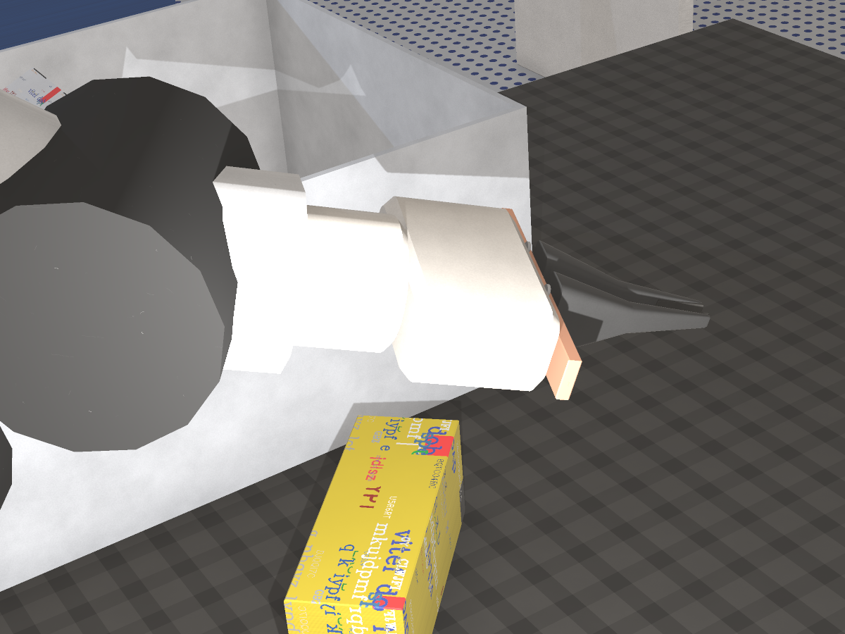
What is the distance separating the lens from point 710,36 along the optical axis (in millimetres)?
1817

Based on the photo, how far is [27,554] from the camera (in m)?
1.027

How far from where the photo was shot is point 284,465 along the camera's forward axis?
3.679ft

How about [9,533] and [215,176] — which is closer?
[215,176]

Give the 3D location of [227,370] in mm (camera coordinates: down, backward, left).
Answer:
(37, -1059, 135)

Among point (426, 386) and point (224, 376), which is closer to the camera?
point (224, 376)

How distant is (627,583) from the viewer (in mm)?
990

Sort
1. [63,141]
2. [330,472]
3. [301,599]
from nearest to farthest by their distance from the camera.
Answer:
[63,141] < [301,599] < [330,472]

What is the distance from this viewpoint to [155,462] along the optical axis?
1.056 metres

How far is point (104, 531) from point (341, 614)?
247 millimetres

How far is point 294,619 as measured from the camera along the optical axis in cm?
88.9

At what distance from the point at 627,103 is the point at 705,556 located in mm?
760

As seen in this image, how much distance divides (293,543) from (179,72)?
1.724 ft

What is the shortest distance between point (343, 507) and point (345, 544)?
0.037 m

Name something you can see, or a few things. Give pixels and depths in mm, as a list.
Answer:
- box (382, 532): 930 mm

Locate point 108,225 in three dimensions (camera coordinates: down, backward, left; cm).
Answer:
(-3.2, -54.1, 11.1)

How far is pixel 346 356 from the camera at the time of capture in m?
1.113

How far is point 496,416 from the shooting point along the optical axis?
1164 mm
